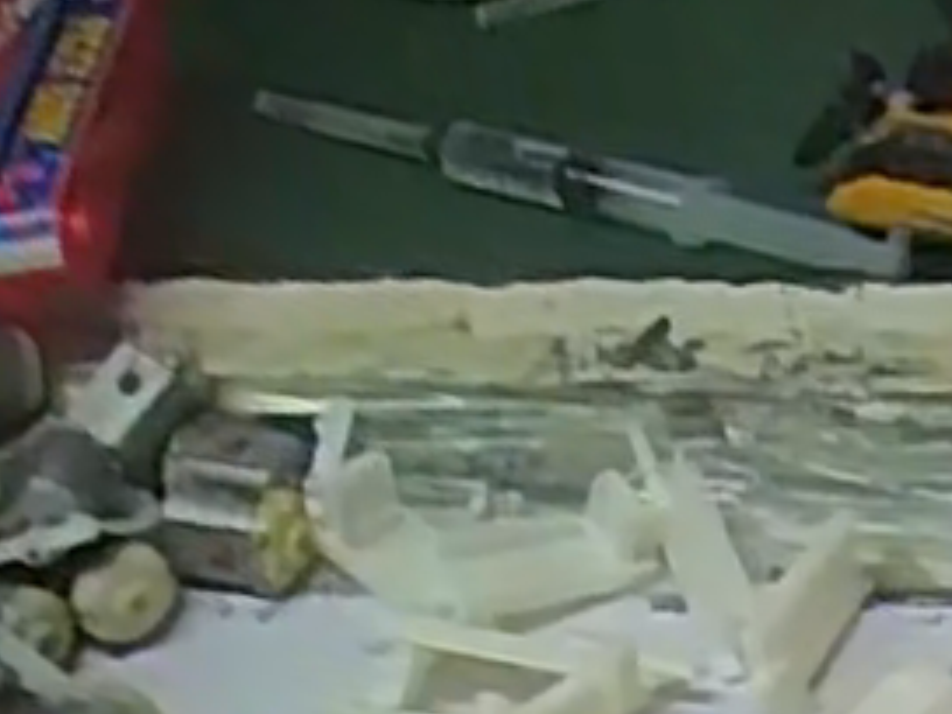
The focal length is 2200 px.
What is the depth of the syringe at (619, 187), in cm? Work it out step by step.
Edge pixels: (251, 104), (908, 261)
True size ≈ 15.9 cm
Apparent size = √((908 − 251)² + (261 − 104)²) = 675 px
Depth = focal length × true size / apparent size = 2200 × 15.9 / 675 = 51.8 cm
